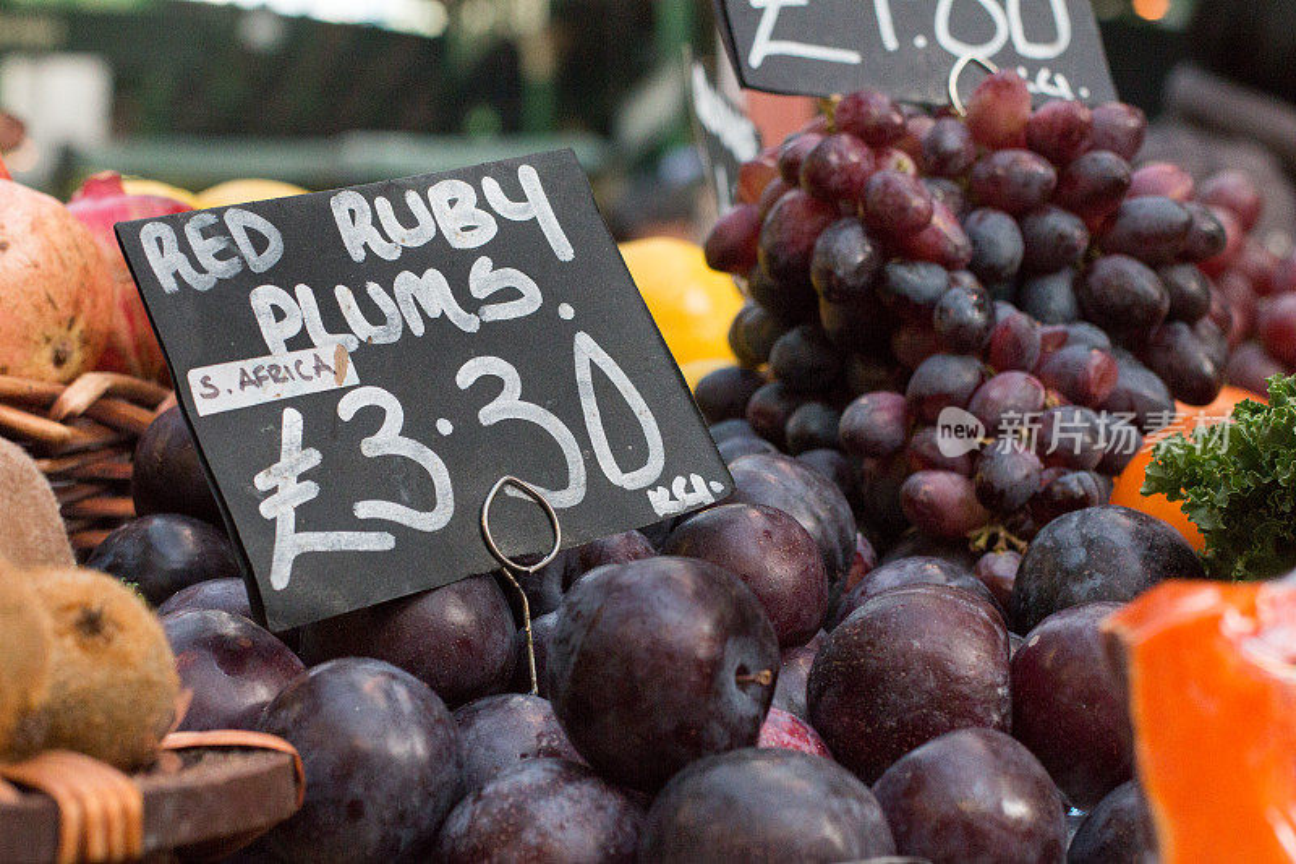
Input: what depth is the pomegranate at [127, 300] at
(A) 696 millimetres (B) 407 millimetres
Output: A
Input: Where along the depth axis is the bunch of red grapes at [974, 305], counting from the camera?
(A) 598 millimetres (B) 1087 millimetres
Output: A
Input: What's the camera's distance to the kiwi fruit at [104, 668]?
(A) 372 millimetres (B) 699 millimetres
Output: A
